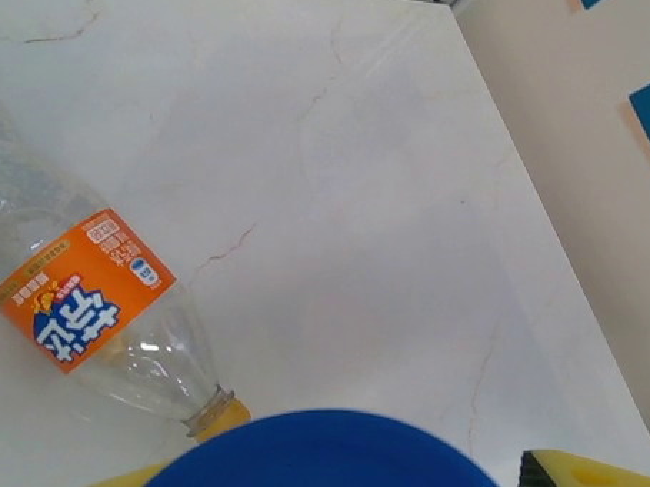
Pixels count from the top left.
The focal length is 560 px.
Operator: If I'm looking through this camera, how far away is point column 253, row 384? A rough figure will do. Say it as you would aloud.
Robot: Thirty-six centimetres
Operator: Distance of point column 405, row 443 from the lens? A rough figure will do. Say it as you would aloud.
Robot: Seven centimetres
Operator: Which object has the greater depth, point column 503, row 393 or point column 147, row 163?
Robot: Point column 503, row 393
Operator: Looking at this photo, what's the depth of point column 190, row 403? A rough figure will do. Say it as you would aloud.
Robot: Twenty-nine centimetres
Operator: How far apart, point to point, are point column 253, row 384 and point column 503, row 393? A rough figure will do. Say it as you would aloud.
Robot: Twenty-six centimetres
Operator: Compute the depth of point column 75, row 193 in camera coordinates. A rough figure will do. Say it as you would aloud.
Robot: Twenty-eight centimetres
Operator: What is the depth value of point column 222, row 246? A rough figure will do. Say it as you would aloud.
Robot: Thirty-nine centimetres
